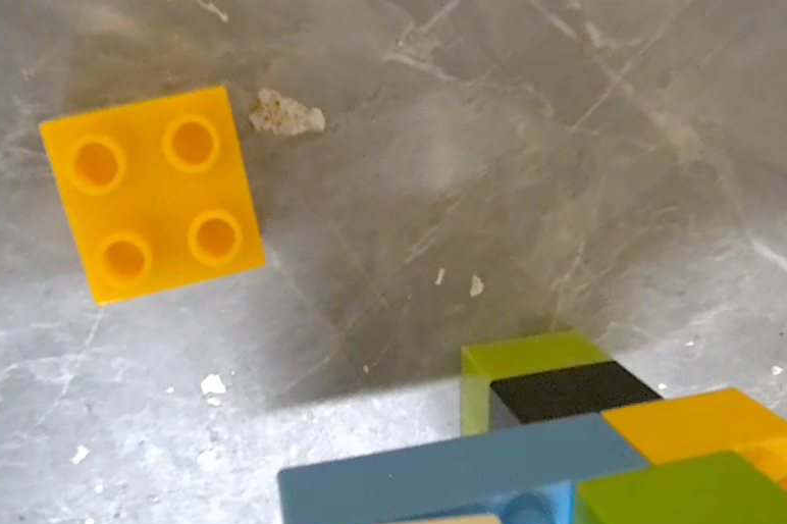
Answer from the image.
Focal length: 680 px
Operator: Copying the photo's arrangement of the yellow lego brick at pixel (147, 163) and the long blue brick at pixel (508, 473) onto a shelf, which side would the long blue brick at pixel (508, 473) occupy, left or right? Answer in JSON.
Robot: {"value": "right"}
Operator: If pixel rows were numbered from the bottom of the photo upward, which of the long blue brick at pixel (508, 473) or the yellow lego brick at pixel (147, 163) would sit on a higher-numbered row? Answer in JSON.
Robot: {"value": "the yellow lego brick"}
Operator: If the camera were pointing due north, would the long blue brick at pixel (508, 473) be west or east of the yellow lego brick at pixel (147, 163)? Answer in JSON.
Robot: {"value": "east"}
